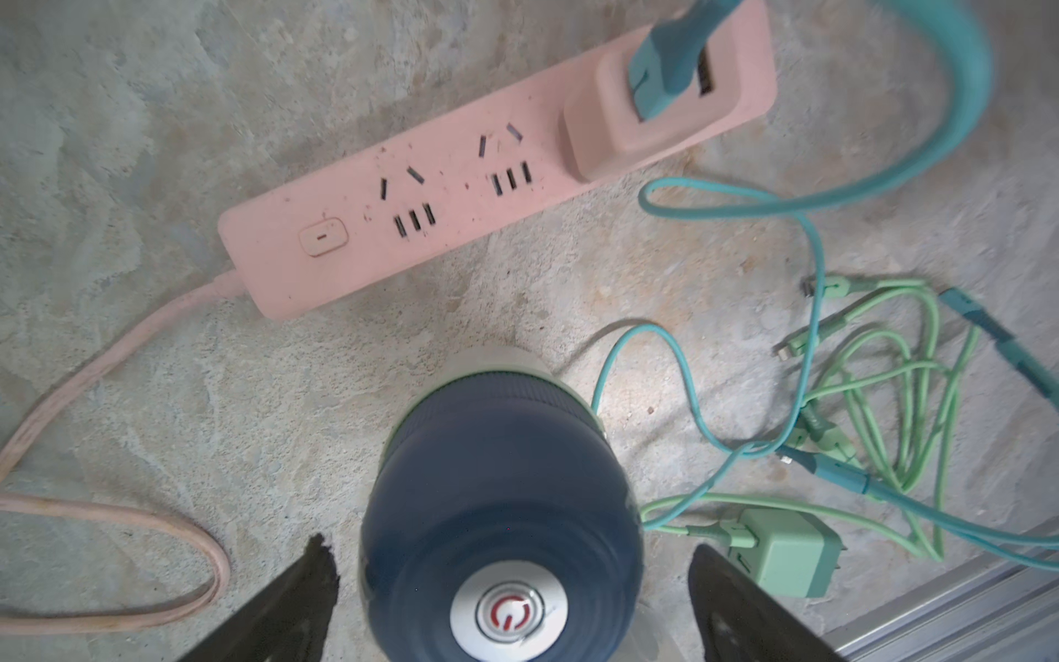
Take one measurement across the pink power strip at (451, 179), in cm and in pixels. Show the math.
True size ≈ 22.2 cm
Opposite edges: (238, 272), (769, 41)
Size in the image = sqrt((769 - 238)^2 + (272 - 41)^2) = 579 px
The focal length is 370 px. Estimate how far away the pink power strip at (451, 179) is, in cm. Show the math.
Distance from the camera = focal length * true size / size in the image = 370 * 22.2 / 579 = 14.2 cm
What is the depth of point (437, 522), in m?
0.083
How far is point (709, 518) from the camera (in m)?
0.228
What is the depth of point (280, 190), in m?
0.139
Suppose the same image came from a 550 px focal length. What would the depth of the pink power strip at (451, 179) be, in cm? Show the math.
Distance from the camera = focal length * true size / size in the image = 550 * 22.2 / 579 = 21.1 cm
